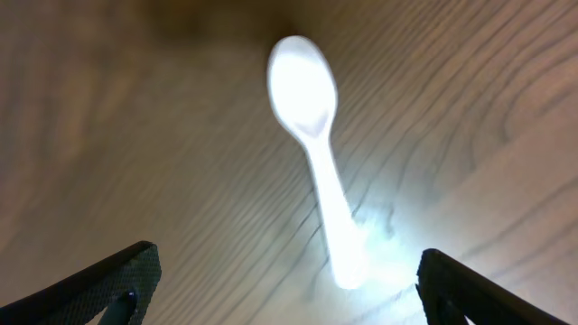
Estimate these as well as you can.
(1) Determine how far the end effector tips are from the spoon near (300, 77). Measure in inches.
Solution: 4.0
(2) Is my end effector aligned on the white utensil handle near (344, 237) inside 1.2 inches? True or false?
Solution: False
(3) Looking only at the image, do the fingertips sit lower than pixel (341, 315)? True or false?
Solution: False
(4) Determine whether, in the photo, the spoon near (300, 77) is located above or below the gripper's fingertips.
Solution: Above
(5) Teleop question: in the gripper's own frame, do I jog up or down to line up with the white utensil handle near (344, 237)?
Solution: down
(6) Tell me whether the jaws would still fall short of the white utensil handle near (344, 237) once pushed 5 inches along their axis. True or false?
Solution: False
